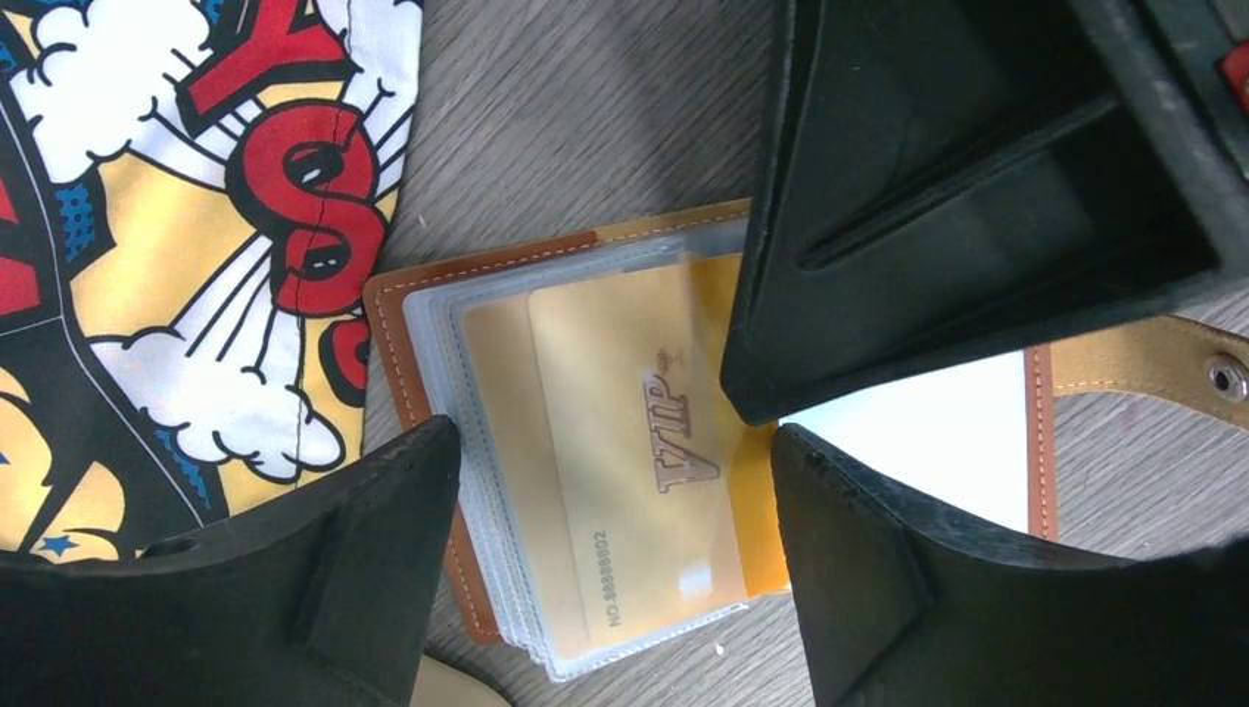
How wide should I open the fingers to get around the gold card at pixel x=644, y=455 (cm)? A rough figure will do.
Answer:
4
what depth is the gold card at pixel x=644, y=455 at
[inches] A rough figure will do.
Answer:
6
